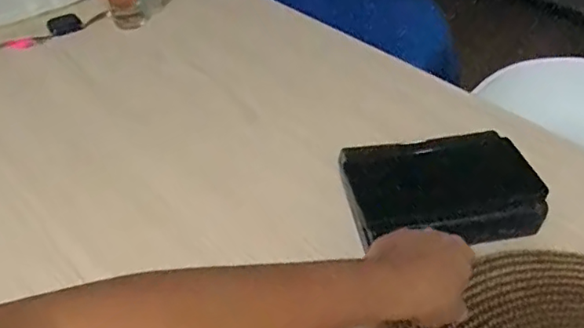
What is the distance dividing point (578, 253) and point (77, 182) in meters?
0.611

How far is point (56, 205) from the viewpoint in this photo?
2.396 ft

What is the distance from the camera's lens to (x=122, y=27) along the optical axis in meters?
0.769

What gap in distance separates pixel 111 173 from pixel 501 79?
59.4 cm

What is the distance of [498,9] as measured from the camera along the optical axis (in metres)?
2.304

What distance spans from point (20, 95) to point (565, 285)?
2.171 ft

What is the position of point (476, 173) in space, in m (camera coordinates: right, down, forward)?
(0.163, 0.008, 0.491)

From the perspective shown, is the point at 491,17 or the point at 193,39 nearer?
the point at 193,39

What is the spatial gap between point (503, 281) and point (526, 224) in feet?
0.177

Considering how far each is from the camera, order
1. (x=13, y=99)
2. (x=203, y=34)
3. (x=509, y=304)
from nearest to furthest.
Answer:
(x=509, y=304), (x=13, y=99), (x=203, y=34)

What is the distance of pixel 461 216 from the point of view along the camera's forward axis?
46.6cm

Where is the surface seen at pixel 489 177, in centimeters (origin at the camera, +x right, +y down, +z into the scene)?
(17.3, 1.2, 48.5)

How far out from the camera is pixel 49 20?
0.771 meters

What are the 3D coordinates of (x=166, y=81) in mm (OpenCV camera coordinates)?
(-173, -115, 765)

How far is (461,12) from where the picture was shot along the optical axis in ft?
7.768

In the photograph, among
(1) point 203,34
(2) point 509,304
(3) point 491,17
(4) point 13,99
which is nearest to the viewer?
(2) point 509,304

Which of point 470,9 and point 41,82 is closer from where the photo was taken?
point 41,82

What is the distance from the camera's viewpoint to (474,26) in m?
2.356

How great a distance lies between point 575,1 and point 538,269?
2.037m

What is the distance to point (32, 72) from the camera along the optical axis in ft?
2.382

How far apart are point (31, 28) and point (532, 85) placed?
2.384ft

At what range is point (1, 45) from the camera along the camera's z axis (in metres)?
0.724

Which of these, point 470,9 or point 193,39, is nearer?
point 193,39
